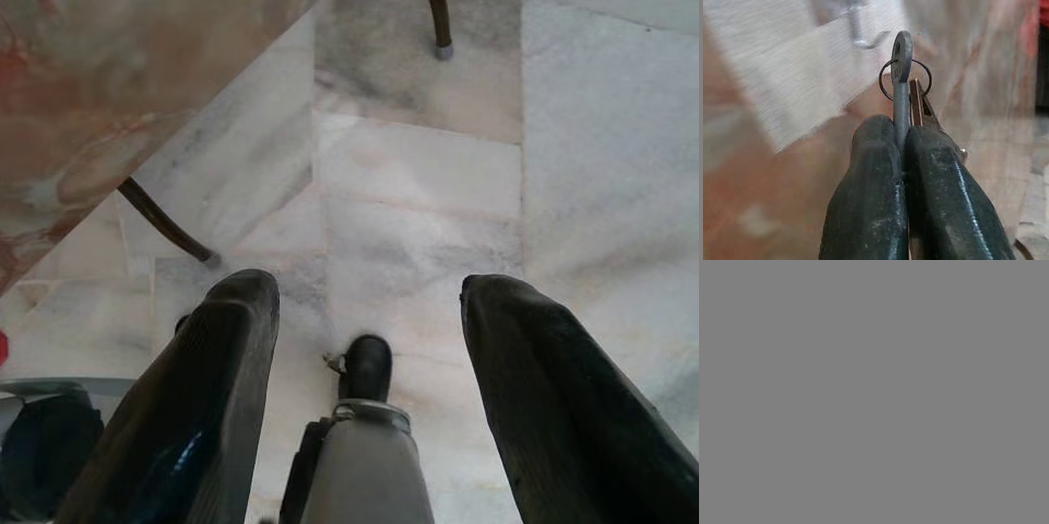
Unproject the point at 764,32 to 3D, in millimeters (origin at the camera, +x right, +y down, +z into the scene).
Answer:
(-33, -29, 88)

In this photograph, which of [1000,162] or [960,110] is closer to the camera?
[960,110]

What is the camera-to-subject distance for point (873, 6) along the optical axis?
12.7 centimetres

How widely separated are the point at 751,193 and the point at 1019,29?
45.6 centimetres

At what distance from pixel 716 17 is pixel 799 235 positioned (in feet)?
0.25

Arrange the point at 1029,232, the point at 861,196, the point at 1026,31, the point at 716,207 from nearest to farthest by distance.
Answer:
the point at 861,196 → the point at 716,207 → the point at 1026,31 → the point at 1029,232

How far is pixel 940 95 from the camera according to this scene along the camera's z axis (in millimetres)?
201

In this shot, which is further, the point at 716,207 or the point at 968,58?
the point at 968,58

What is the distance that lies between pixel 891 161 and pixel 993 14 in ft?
0.92

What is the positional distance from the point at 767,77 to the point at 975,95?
0.719 feet

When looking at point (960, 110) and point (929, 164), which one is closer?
point (929, 164)

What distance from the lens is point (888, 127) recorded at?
3.67 inches

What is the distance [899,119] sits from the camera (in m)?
0.10

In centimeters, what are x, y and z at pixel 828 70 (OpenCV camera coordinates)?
(-1.8, -2.2, 11.0)

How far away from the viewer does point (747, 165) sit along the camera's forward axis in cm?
9.0

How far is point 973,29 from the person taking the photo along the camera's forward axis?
9.59 inches

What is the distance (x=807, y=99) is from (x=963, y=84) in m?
0.17

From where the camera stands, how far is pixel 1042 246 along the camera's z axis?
3.135 ft

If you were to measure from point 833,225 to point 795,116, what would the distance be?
49mm

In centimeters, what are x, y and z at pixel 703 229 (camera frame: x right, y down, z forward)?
(-4.7, 2.7, 8.2)

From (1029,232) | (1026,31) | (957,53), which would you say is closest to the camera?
(957,53)

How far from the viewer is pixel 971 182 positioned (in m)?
0.06

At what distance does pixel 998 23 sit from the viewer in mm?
317
